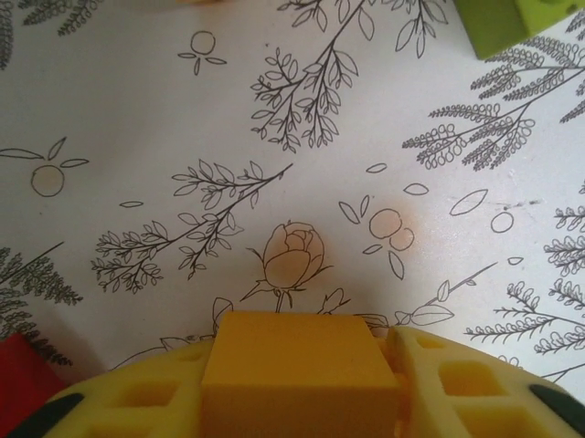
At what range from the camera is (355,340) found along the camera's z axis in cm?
8.5

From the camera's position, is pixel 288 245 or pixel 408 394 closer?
pixel 408 394

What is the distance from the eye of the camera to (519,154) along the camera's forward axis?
0.305ft

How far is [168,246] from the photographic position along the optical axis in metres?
0.094

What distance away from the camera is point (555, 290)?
0.329 ft

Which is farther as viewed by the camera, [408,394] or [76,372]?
[76,372]

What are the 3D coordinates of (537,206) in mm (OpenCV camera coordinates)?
(65, -4, 96)

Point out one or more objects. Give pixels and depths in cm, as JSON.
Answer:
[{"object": "green lego", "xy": [512, 23], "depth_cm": 7.3}, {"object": "orange lego", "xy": [297, 374], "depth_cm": 7.0}]

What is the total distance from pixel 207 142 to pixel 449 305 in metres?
0.079

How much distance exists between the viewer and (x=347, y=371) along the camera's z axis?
72mm

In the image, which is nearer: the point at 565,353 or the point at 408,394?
the point at 408,394

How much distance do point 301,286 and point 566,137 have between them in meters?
0.080

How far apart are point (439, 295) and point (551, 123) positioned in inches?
2.12

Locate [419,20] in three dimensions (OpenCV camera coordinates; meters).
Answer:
(0.030, -0.049, 0.086)

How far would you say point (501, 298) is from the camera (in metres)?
0.100

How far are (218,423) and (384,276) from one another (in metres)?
0.054

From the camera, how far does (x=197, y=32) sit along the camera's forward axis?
85 millimetres

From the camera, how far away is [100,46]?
0.276 ft
